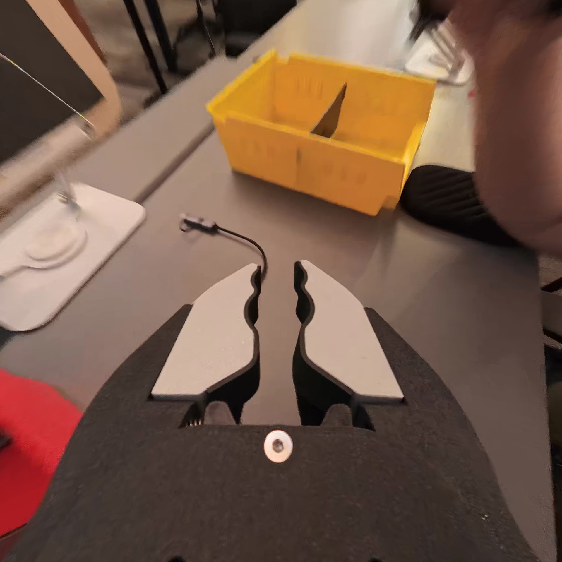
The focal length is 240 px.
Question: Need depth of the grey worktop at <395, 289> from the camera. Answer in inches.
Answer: 12.2

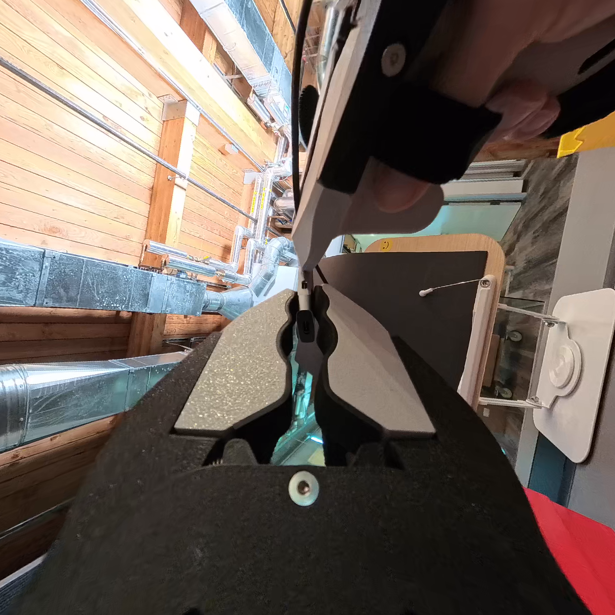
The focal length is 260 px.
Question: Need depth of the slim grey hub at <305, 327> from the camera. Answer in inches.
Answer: 5.2

